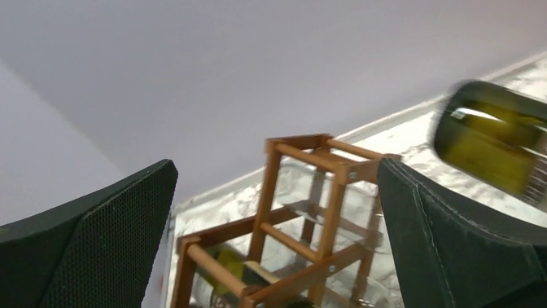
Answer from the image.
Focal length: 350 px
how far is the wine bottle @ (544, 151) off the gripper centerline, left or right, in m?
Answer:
0.165m right
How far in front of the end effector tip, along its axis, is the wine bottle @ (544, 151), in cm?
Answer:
4.3cm
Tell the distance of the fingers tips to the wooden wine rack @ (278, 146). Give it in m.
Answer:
0.294m
